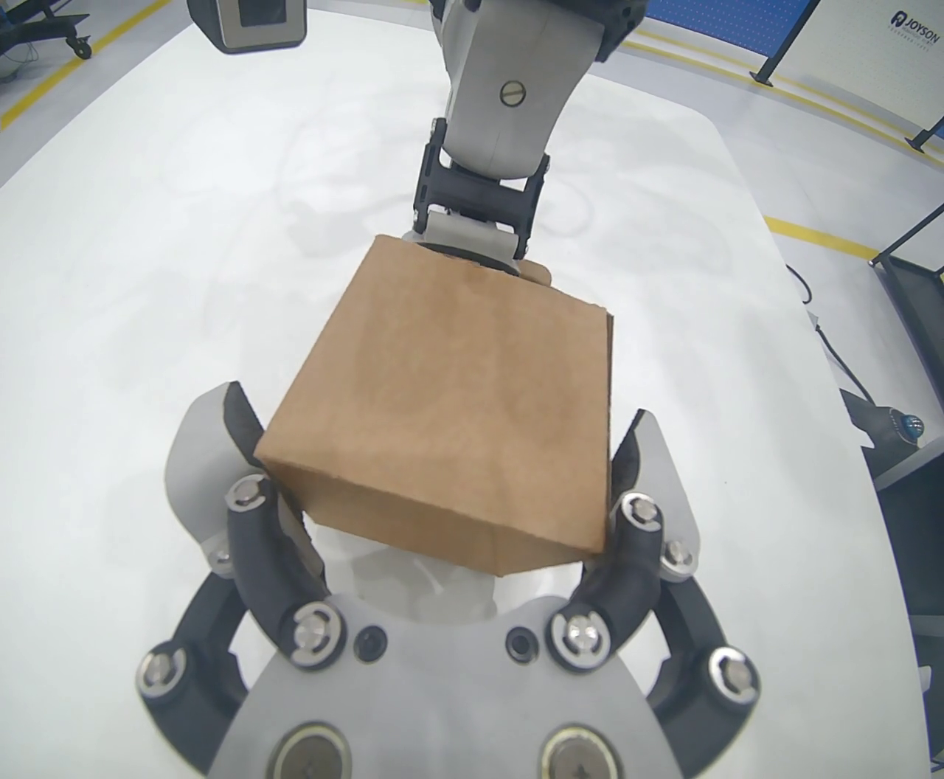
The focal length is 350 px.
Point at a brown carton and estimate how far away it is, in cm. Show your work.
Location: (444, 417)
Edges: (303, 365), (608, 455)
Span in the image = √((608 - 303)² + (455 - 365)²) = 318 px
Real span ≈ 8.2 cm
Distance from the camera = focal length × real span / span in the image = 350 × 8.2 / 318 = 9.0 cm
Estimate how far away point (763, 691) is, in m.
0.142
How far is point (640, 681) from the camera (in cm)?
13.7
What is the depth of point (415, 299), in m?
0.106
